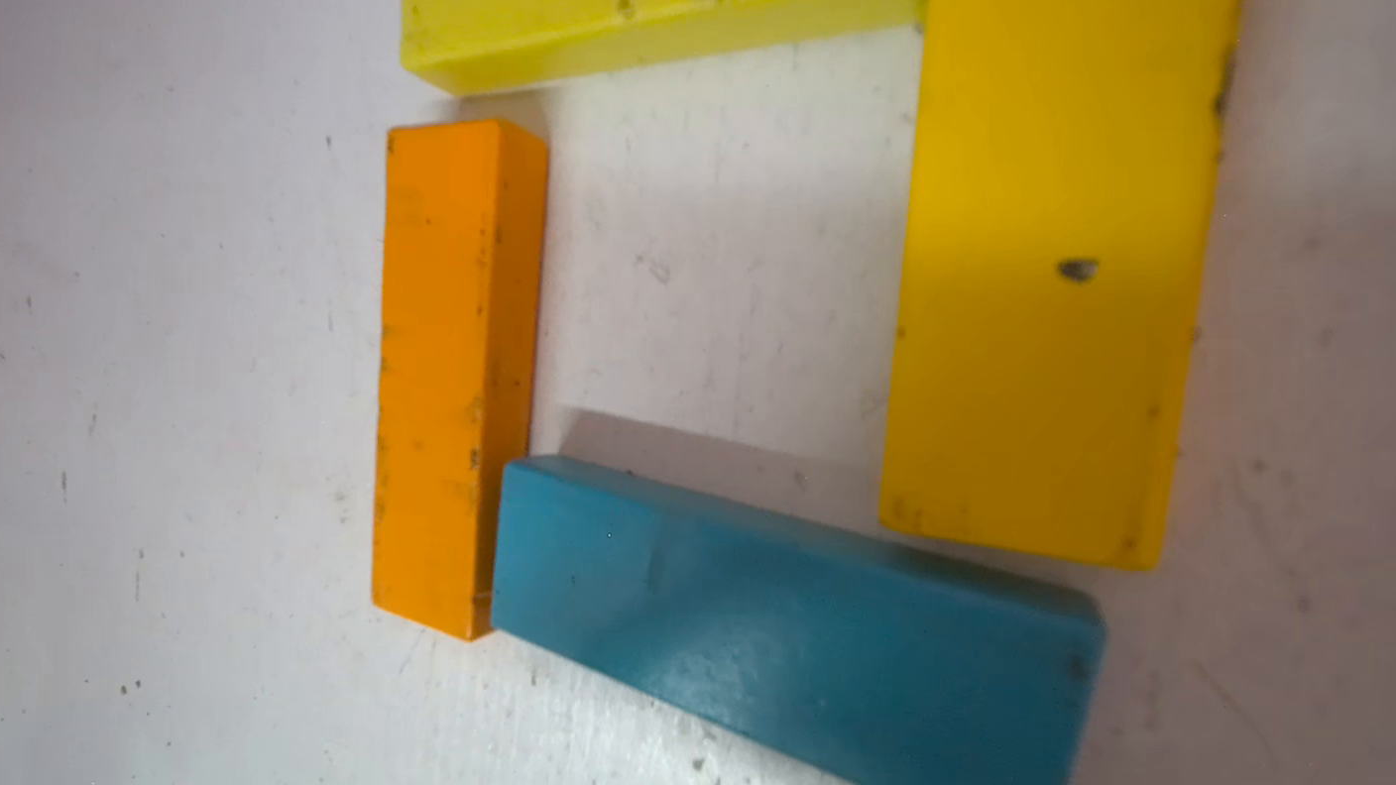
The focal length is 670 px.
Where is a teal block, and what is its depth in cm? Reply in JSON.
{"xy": [896, 663], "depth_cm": 8.9}
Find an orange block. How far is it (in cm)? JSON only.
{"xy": [460, 171], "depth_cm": 11.7}
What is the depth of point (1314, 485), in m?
0.079
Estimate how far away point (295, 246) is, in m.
0.163
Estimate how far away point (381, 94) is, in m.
0.145
